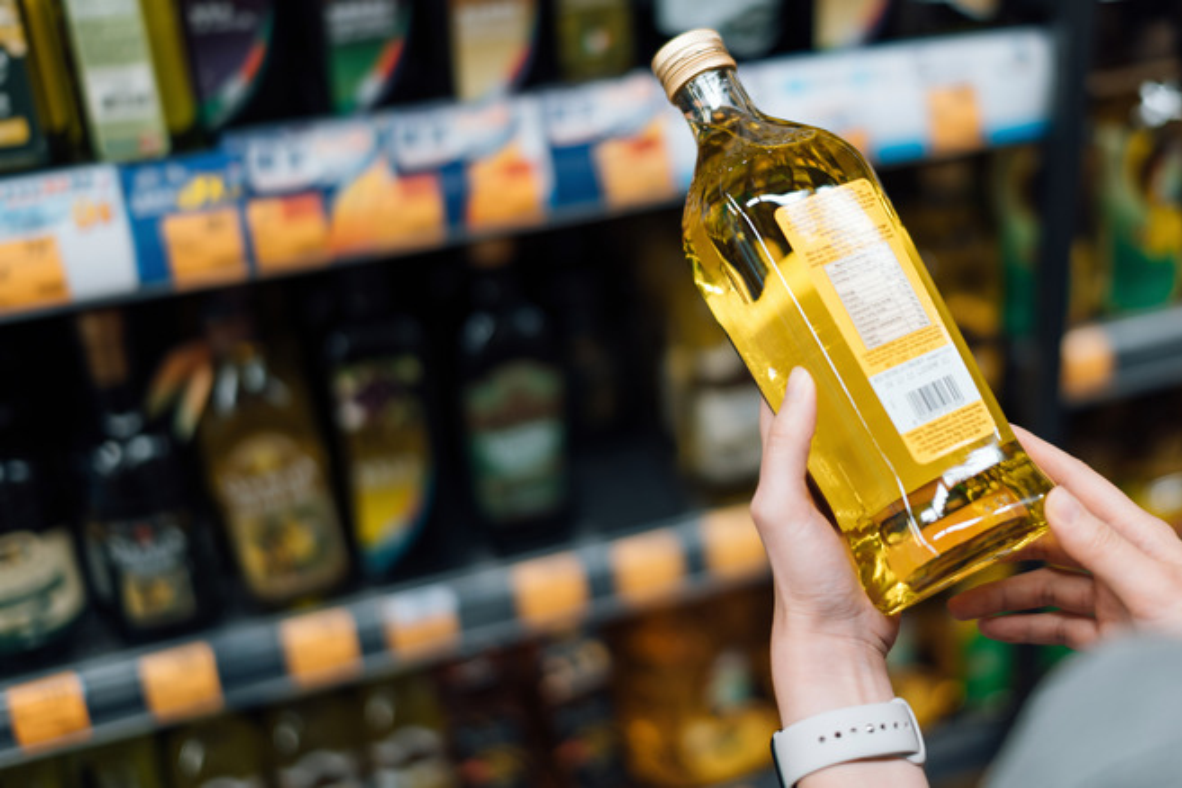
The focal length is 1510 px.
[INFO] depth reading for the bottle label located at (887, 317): 29.1 inches
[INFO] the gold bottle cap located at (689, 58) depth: 28.5 inches
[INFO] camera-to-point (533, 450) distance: 42.3 inches
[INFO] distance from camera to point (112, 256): 34.0 inches
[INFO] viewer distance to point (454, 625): 40.3 inches
